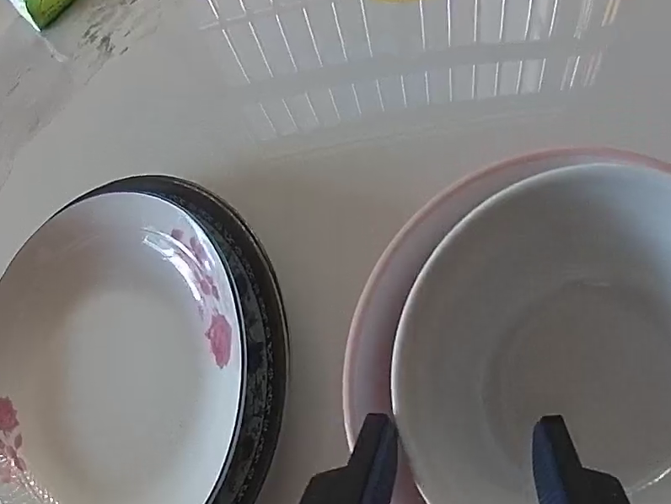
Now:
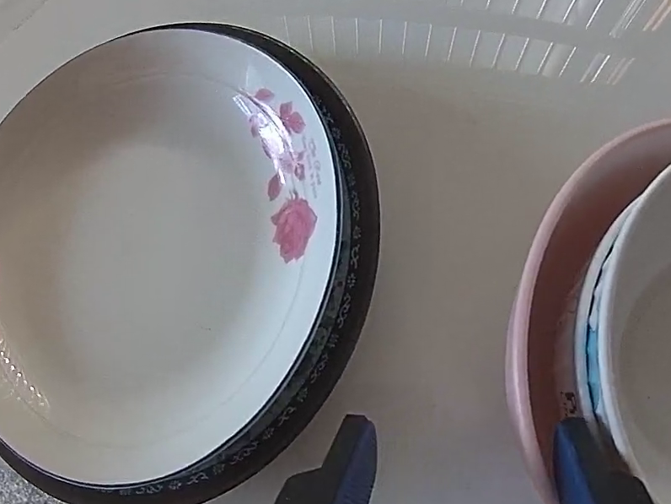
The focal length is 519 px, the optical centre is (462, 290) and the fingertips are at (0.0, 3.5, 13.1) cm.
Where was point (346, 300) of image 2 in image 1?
[269, 391]
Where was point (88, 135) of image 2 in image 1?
[59, 296]
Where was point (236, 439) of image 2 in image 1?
out of view
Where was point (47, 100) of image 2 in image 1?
[20, 275]
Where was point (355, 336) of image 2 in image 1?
[279, 421]
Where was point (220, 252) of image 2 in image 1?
[174, 370]
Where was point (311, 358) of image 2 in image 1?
[252, 442]
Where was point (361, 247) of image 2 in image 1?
[272, 344]
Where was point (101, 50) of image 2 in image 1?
[49, 225]
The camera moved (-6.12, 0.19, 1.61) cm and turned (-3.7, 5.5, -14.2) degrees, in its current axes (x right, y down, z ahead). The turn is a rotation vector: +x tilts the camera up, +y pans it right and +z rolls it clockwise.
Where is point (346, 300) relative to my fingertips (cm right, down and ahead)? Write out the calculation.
Match in image 1: (269, 391)
Lens distortion: too large to triangulate
Depth ≈ 16.0 cm
Right of the camera = (x - centre x) * depth / focal length = (346 - 462) * 16.0 / 519 = -3.6 cm
Down from the camera = (y - centre y) * depth / focal length = (300 - 290) * 16.0 / 519 = 0.3 cm
Offset = (right, down, depth) - fingertips = (-3.6, 0.3, 16.0) - (0.0, 3.5, 13.1) = (-3.6, -3.2, 2.9) cm
If I closed now, would that point be between the fingertips? no
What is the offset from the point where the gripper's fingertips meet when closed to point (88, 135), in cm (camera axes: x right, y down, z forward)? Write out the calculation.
Match in image 1: (59, 296)
Lens distortion: too large to triangulate
Depth ≈ 16.8 cm
Right of the camera ≈ -15.6 cm
Down from the camera ≈ -6.5 cm
Offset = (right, down, depth) - fingertips = (-15.6, -6.5, 16.8) - (0.0, 3.5, 13.1) = (-15.6, -10.0, 3.7) cm
If I closed now, would that point be between the fingertips? no
